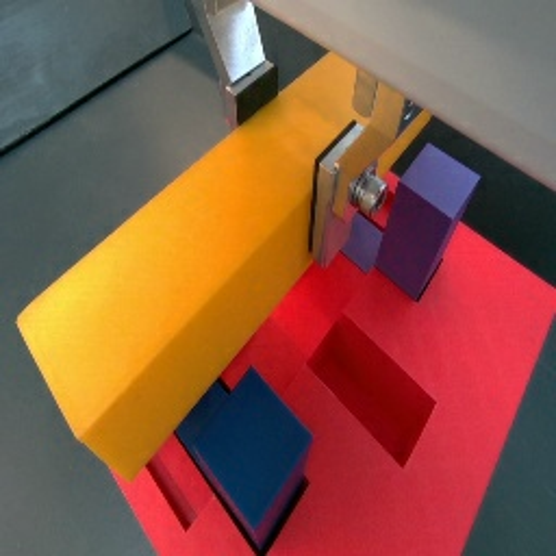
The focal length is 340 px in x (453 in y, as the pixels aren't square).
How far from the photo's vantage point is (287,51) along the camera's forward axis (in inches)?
15.19

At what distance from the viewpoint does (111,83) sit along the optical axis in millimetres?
402

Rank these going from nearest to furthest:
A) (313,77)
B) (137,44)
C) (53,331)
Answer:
(53,331) → (313,77) → (137,44)

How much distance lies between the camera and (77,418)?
0.260 ft

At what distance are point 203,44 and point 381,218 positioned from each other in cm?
32.1

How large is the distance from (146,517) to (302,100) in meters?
0.155

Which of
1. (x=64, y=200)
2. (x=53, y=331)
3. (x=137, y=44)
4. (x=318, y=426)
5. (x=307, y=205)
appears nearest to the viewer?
(x=53, y=331)

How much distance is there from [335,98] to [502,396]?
146 mm

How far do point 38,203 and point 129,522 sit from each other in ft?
0.797

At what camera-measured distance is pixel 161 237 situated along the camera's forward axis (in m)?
0.104

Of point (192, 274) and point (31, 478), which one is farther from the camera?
point (31, 478)

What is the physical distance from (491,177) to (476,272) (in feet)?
0.310

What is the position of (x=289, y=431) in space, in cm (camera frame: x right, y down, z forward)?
(0.6, 4.0, 11.8)

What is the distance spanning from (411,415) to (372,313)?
0.169 feet

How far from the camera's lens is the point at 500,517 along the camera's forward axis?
203mm

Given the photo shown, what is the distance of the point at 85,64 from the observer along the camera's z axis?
0.385m

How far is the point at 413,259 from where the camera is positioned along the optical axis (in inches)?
7.44

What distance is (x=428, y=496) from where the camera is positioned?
0.158m

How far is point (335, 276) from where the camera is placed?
0.225 metres

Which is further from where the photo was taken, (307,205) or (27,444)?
(27,444)

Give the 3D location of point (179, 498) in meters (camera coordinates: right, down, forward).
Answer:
(-0.046, 0.083, 0.168)

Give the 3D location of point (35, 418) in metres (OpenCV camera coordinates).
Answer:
(-0.162, 0.072, 0.230)
